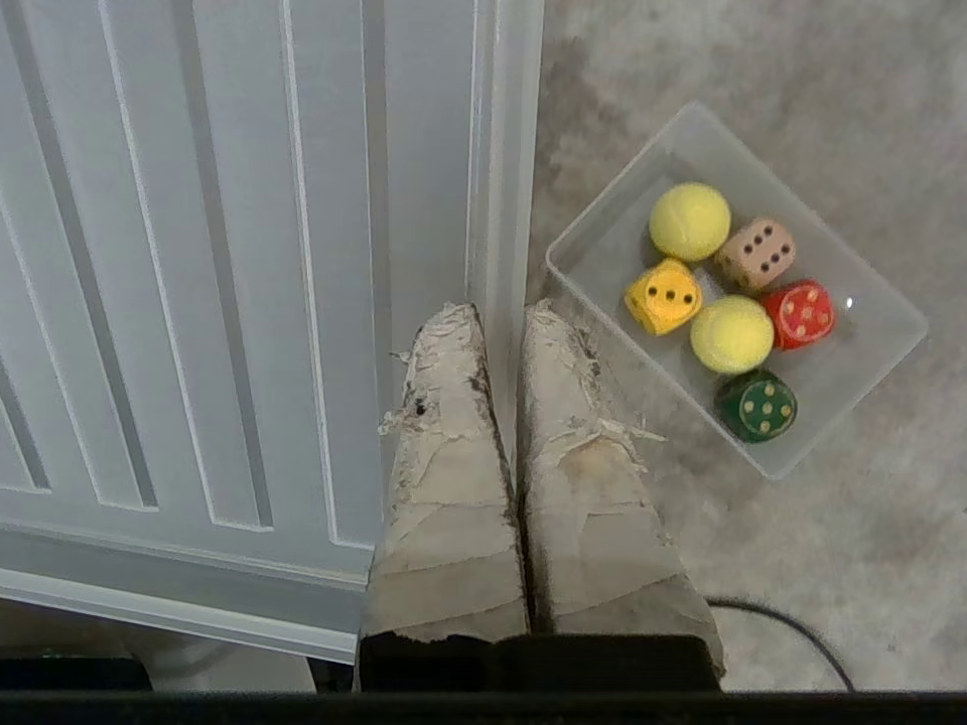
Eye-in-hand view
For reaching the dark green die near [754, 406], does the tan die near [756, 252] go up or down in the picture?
down
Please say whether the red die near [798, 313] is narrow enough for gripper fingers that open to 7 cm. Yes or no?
yes
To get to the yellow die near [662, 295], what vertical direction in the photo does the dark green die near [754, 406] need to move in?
up
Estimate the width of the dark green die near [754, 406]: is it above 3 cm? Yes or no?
yes
